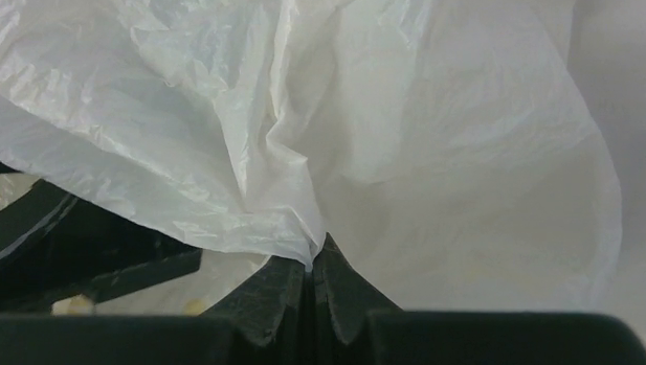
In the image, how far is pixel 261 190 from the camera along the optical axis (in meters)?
0.142

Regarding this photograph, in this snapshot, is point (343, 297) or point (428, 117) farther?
point (428, 117)

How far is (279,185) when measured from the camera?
0.139m

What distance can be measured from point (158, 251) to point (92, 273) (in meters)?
0.025

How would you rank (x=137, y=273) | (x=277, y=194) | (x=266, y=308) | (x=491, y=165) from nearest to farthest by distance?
(x=266, y=308) → (x=277, y=194) → (x=137, y=273) → (x=491, y=165)

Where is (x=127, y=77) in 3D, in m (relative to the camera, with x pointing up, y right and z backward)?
(0.039, -0.072, -0.166)

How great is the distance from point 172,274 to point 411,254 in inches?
3.98

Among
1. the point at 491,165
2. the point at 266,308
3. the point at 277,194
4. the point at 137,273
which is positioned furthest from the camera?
the point at 491,165

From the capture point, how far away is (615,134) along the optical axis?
19.0 cm

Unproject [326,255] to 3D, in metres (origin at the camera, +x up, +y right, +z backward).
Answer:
(-0.018, 0.001, -0.114)

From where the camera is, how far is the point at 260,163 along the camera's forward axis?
0.474 feet

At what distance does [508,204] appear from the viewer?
195 mm

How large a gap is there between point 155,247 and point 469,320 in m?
0.153

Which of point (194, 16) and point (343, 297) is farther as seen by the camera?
point (194, 16)

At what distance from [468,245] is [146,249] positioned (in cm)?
13.4

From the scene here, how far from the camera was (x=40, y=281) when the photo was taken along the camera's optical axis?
0.134 m

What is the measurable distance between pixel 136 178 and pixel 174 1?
67 mm

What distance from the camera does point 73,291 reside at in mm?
143

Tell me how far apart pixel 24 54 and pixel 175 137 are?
2.77 inches

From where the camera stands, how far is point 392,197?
0.189 m

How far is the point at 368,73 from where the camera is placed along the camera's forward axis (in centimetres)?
16.6

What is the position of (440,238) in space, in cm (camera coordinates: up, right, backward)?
(-2.5, 5.1, -20.0)
